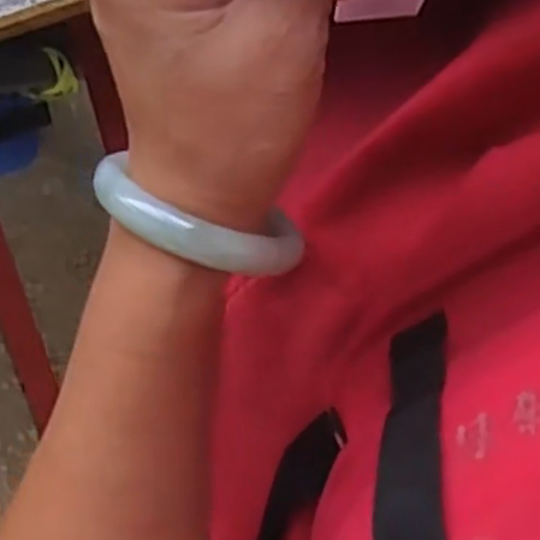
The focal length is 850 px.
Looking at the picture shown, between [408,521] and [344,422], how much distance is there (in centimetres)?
7.1

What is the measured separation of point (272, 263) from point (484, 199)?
0.123 meters

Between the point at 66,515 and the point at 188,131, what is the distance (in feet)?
0.442

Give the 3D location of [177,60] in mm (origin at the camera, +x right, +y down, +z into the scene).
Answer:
(-25, -56, 222)

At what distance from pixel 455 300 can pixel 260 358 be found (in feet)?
0.303

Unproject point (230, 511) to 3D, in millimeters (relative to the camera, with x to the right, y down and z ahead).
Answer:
(-18, 110, 409)

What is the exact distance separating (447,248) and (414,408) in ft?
0.245

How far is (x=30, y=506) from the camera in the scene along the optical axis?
29.8cm

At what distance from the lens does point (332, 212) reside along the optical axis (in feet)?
1.209

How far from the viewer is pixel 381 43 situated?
1.209ft

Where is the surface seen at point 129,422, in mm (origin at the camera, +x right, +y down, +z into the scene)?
(-44, 47, 273)

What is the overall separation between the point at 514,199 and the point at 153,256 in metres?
0.155

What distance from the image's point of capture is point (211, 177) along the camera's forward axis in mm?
237

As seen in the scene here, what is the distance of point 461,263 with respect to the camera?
13.35 inches

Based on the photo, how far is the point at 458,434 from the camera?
279 millimetres

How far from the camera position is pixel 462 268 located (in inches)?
13.31

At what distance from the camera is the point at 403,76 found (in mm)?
379

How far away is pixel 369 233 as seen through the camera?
36.2cm
